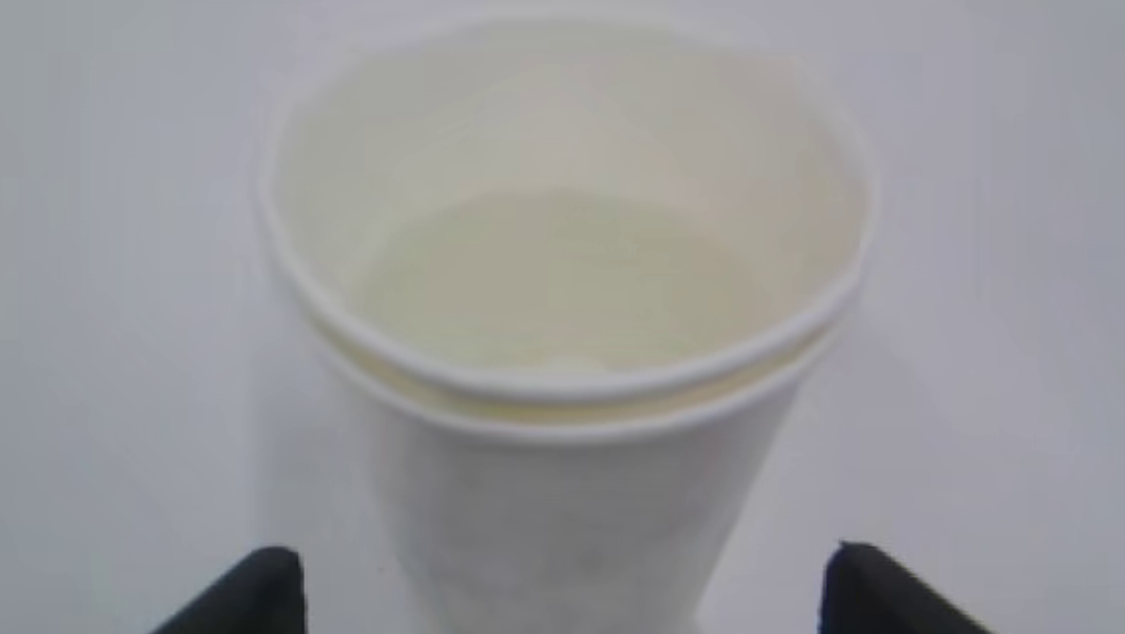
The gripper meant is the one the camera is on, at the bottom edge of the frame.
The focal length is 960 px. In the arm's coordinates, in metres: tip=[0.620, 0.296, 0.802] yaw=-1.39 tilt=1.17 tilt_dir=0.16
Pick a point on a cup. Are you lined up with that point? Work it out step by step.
Cup: pixel (564, 346)
Going straight down, the gripper lands at: (566, 617)
Error right in the picture: about 0.001 m
Error up in the picture: about 0.060 m
Picture right, in the arm's axes = (cos(yaw), sin(yaw)) = (cos(-1.39), sin(-1.39)) = (0.180, -0.984)
Picture up, in the arm's axes = (-sin(yaw), cos(yaw)) = (0.984, 0.180)
Move = error right * picture right + error up * picture up = 0.001 * (0.180, -0.984) + 0.060 * (0.984, 0.180) = (0.059, 0.010) m
Target = tip + move = (0.620, 0.296) + (0.059, 0.010) = (0.679, 0.306) m
Length of the move = sqrt(0.059^2 + 0.010^2) = 0.060 m
Lined up (within 0.02 m)? 0.060 >= 0.02, so no
